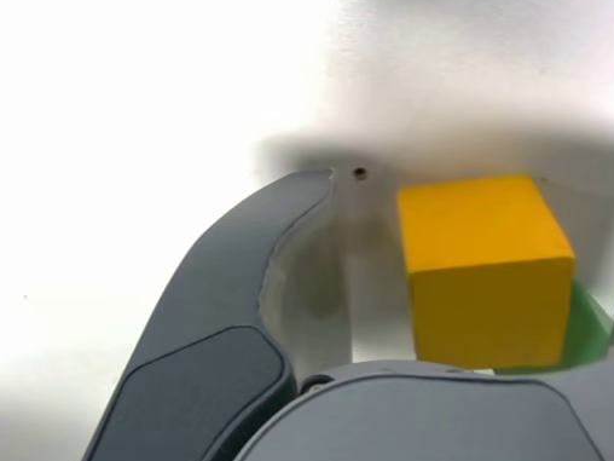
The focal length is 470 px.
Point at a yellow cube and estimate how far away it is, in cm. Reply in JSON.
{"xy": [490, 259], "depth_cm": 11.1}
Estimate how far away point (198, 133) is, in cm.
13.8
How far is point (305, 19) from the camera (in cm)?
11.9
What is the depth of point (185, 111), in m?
0.134
